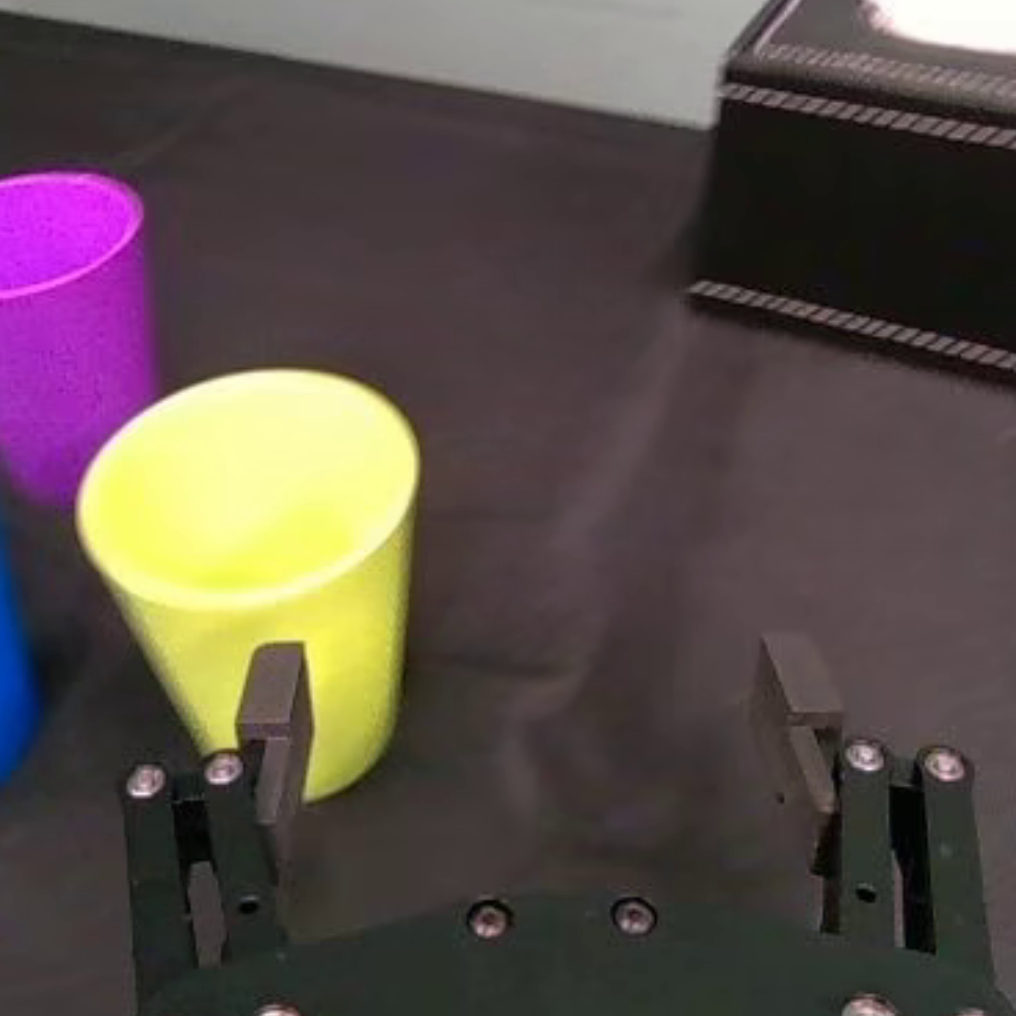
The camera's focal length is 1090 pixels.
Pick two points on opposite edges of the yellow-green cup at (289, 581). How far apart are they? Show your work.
Physical size ≈ 6.0 cm
Endpoints: (94, 565), (408, 592)
Apparent size = √((408 - 94)² + (592 - 565)²) = 315 px
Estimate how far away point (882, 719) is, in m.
0.26
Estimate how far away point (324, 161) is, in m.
0.49
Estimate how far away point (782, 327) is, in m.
0.38
